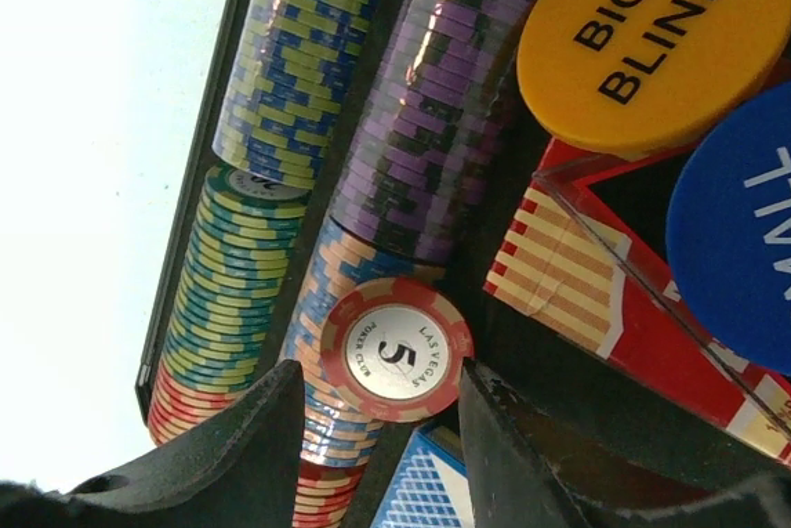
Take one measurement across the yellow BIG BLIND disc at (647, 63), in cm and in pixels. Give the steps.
Real span: about 4.6 cm
Edge pixels: (516, 63), (772, 63)
Span in the image = 772 - 516 = 256 px
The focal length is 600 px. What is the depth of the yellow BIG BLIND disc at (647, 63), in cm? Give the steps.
Distance = focal length * real span / span in the image = 600 * 4.6 / 256 = 10.8 cm
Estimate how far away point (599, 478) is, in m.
0.074
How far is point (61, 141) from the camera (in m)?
0.348
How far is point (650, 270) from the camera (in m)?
0.115
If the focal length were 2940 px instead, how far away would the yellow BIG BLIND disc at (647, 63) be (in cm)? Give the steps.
Distance = focal length * real span / span in the image = 2940 * 4.6 / 256 = 52.8 cm
